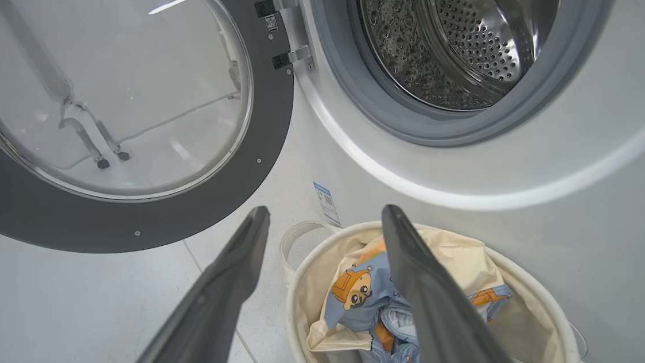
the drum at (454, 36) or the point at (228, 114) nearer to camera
The point at (228, 114).
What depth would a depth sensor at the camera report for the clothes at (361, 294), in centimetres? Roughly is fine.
Approximately 31 cm.
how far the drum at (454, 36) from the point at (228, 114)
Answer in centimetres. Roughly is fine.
Approximately 53 cm.
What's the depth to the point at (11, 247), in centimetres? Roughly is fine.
Approximately 110 cm.
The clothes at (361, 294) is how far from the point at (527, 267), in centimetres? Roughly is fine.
Approximately 20 cm.
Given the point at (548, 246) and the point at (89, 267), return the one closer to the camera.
The point at (548, 246).
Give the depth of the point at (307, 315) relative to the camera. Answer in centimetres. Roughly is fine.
Approximately 36 cm.
